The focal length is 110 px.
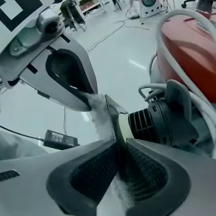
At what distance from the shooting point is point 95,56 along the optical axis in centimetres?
104.7

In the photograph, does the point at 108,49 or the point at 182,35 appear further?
the point at 108,49

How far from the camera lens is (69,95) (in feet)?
0.483

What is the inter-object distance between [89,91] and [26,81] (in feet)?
0.276

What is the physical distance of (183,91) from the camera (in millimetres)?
81

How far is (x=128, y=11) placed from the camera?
4.703 feet

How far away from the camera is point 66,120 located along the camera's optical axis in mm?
788

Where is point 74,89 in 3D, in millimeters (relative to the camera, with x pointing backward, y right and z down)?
(-155, -47, -25)

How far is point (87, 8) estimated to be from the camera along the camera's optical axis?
109.02 inches

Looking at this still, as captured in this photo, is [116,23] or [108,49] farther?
[116,23]

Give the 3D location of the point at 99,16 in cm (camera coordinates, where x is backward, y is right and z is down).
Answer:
(-199.1, -25.9, -200.2)

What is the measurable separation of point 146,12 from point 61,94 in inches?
57.38

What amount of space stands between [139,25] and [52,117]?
1.289 m

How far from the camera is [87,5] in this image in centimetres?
277.6

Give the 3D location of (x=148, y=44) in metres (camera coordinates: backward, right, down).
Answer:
(-0.787, 0.328, -0.519)

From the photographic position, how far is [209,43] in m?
0.073

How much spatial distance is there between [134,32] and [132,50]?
33.1 centimetres

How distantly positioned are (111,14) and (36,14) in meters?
2.332

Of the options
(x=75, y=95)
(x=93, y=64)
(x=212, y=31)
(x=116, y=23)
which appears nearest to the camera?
(x=212, y=31)

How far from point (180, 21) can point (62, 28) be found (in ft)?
0.564

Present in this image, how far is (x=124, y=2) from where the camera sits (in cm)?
200.4

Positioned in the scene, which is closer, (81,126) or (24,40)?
(24,40)

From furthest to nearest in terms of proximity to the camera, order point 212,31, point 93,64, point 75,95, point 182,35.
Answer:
point 93,64
point 75,95
point 182,35
point 212,31
